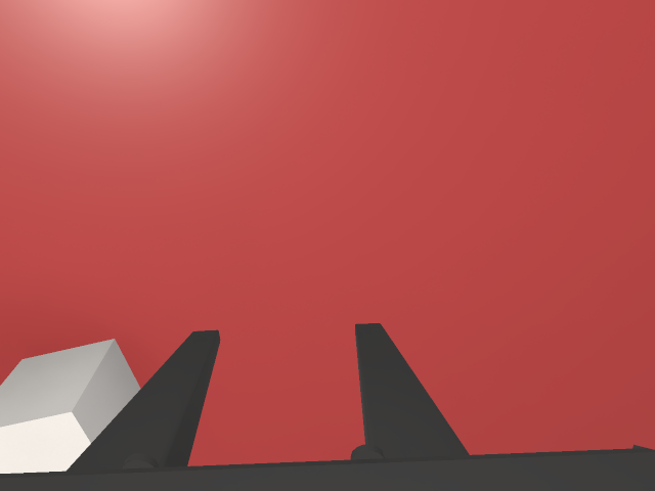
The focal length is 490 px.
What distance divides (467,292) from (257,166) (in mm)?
100

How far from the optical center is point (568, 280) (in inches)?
7.95

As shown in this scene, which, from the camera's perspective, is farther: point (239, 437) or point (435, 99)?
point (239, 437)

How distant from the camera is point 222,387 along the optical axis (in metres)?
0.22

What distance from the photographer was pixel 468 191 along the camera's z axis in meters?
0.18

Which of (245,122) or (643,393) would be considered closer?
(245,122)

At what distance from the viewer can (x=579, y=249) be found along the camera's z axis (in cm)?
19.6

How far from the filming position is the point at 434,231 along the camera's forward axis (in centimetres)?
19.0

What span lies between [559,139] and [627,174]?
0.105 ft

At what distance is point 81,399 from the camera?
174 millimetres

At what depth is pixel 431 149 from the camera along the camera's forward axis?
0.18 m

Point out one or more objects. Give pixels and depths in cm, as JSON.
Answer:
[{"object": "block", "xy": [60, 405], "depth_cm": 17.2}]

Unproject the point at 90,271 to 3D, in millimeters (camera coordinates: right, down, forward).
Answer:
(-93, 10, 191)

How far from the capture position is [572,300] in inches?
8.11

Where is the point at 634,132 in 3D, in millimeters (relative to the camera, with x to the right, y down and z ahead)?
(111, -41, 176)

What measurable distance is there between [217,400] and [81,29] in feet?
0.52

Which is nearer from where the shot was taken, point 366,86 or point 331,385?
point 366,86

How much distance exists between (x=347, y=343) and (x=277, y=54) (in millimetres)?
119
